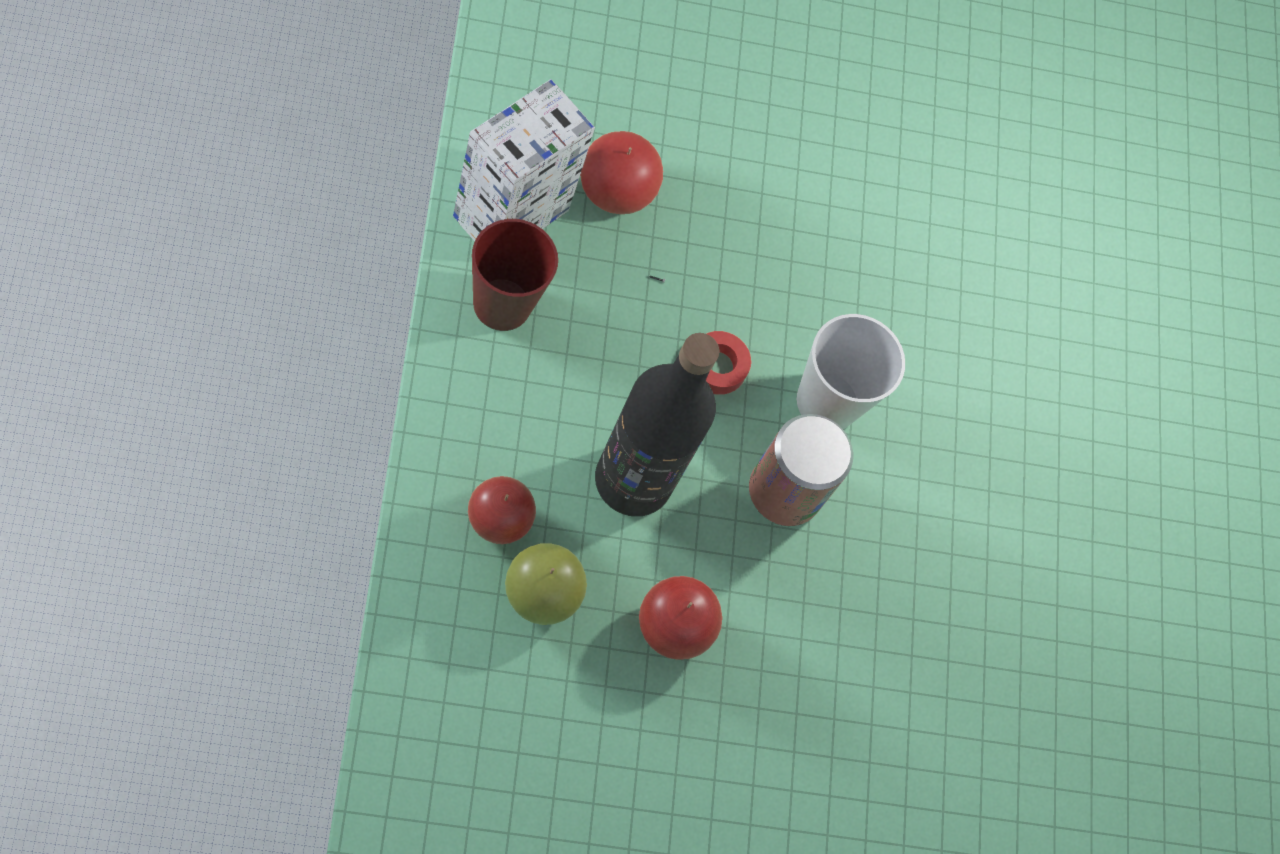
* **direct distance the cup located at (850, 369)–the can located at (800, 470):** 0.6 feet
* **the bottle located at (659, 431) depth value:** 5.5 feet
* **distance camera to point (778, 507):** 6.0 feet
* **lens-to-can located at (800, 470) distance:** 5.8 feet
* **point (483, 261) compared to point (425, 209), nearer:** point (483, 261)
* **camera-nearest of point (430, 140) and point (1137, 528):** point (1137, 528)
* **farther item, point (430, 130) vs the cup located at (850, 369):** point (430, 130)
